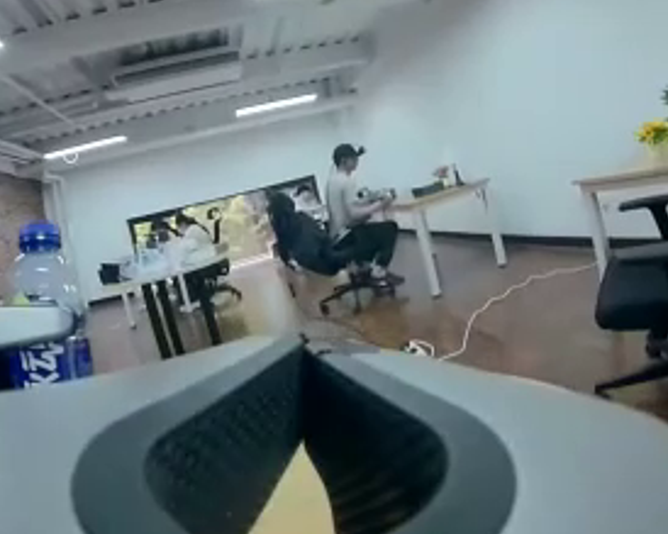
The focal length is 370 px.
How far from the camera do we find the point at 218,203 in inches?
200.43

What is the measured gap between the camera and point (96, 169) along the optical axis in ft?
14.990

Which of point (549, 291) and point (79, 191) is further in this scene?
point (79, 191)

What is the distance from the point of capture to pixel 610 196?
7.606 ft

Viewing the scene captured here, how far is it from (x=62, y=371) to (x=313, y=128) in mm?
5534

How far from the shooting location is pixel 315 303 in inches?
136.74

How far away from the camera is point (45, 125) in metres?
3.521

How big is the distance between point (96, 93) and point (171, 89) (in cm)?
92.6

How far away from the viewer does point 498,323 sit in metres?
2.157

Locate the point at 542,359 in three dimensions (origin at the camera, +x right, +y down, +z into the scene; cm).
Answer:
(95.7, 46.4, 167.3)

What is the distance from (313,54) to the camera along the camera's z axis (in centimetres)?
427.0

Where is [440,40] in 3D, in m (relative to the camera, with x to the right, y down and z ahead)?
(1.112, -2.178, 3.143)

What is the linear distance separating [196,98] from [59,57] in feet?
7.814

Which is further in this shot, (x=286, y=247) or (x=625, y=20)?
(x=286, y=247)

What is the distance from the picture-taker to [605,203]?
2382 millimetres

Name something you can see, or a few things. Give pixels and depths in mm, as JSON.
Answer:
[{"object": "bottle", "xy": [45, 298], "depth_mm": 251}]

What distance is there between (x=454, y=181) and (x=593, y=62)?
4.721 feet
